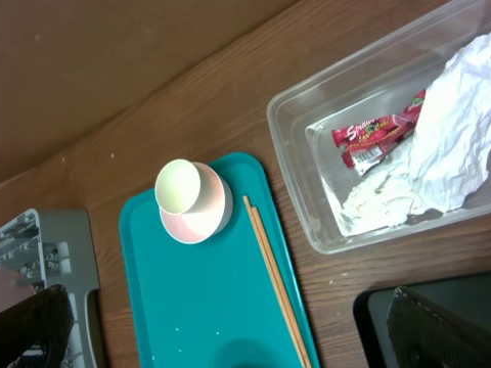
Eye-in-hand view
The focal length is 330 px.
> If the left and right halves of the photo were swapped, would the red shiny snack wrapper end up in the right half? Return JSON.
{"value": "no"}
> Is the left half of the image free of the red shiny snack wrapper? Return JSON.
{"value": "yes"}
